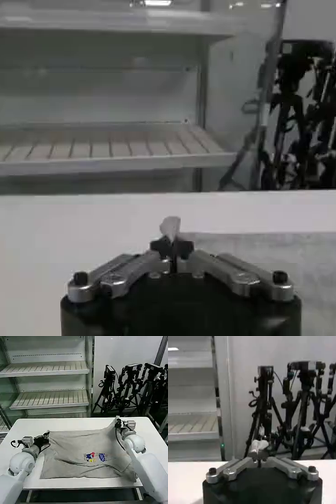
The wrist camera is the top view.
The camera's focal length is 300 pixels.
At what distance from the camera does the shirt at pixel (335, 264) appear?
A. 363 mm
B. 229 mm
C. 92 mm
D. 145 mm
A
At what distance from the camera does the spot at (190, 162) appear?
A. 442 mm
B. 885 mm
B
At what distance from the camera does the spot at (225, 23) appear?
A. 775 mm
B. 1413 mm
A
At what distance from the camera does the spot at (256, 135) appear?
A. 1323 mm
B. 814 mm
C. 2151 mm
B
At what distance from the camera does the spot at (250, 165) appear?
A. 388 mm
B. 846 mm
B
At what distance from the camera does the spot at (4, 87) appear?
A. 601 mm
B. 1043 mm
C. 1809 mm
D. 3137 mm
B
